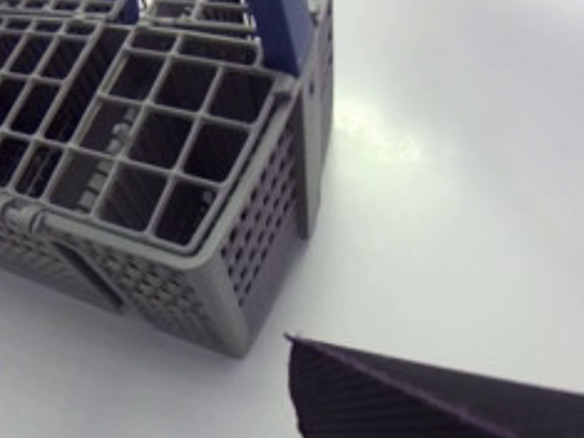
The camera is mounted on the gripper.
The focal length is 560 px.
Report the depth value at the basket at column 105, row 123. About 16.8 centimeters from the camera.
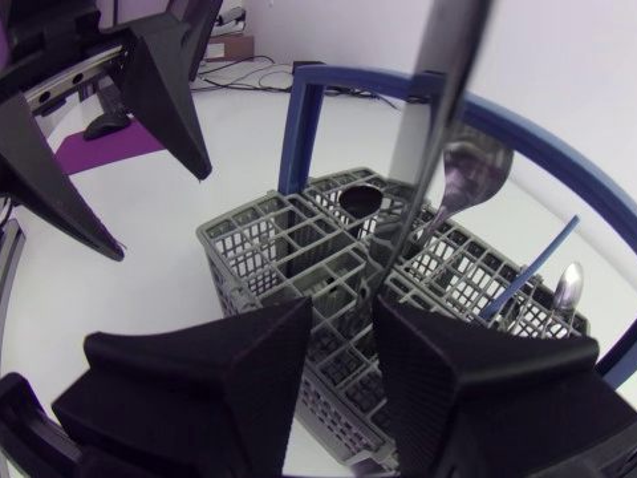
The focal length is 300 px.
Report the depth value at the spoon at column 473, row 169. About 13.2 centimeters from the camera.
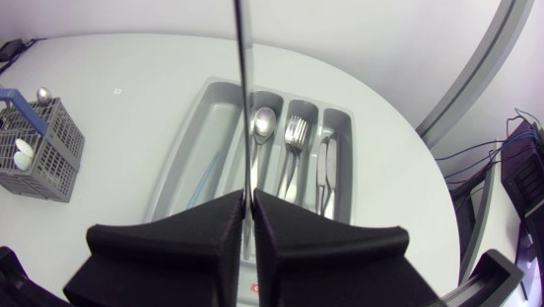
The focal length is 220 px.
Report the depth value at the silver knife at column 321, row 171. About 38.8 centimeters from the camera.
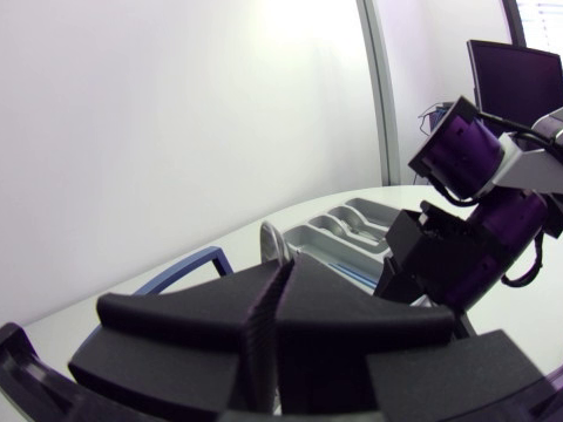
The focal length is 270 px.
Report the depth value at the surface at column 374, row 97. About 83.1 centimeters from the camera.
